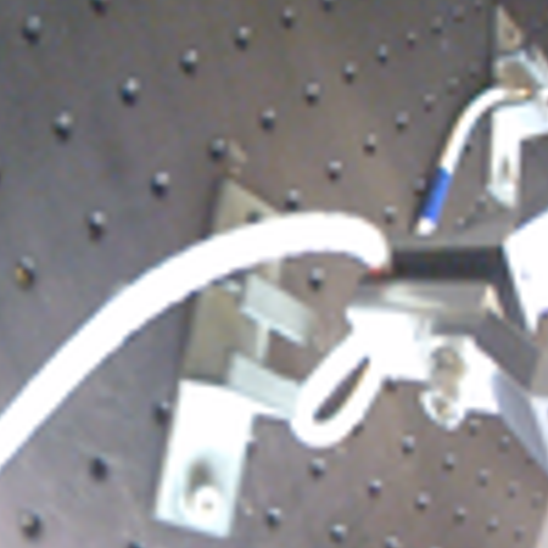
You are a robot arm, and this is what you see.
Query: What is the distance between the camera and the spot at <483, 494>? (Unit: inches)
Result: About 11.7 in.
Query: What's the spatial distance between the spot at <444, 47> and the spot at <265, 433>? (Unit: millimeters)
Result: About 181 mm.
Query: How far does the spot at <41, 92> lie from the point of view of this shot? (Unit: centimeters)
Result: About 16.3 cm.
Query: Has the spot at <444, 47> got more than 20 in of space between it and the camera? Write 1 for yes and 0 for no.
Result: 0
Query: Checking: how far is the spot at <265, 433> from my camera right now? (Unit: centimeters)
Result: About 20.8 cm.
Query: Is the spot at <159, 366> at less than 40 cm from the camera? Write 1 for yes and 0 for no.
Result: 1
